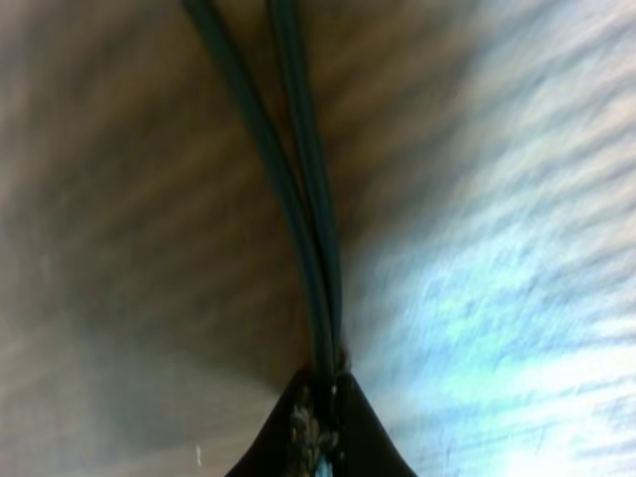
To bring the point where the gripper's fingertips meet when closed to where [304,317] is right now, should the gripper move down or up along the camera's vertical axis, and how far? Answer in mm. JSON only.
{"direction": "up", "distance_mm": 18}

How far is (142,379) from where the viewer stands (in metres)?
0.099

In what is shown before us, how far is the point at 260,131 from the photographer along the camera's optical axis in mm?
71

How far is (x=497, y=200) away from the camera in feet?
0.246

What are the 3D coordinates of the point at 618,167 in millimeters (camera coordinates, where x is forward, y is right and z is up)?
(71, 51, 12)

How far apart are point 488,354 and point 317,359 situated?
36 millimetres

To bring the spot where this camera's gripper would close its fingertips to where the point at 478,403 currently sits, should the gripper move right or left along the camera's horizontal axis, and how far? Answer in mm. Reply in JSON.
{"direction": "right", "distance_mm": 35}

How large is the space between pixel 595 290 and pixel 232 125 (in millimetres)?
75

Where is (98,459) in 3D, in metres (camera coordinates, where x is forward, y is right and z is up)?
(0.112, -0.057, -0.057)

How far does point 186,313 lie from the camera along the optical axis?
3.54 inches

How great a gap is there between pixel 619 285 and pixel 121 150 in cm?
9.6

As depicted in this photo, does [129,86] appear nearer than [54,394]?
Yes

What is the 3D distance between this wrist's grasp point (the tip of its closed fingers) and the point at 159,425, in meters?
0.043

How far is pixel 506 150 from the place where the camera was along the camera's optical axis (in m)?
0.071

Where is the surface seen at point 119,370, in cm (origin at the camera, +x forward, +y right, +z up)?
(9.8, -4.5, -3.0)

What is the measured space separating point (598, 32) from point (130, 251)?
8.8 centimetres

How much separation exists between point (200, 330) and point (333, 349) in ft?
0.093

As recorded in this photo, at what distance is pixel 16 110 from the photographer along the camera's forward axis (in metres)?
0.073

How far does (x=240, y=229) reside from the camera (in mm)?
80

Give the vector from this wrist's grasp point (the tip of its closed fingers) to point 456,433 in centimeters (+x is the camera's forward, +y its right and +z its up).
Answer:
(0.6, 3.1, -1.3)

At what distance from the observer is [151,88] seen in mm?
70

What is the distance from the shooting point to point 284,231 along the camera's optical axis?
3.13 inches

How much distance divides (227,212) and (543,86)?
0.187 ft

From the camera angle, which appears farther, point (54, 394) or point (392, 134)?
point (54, 394)
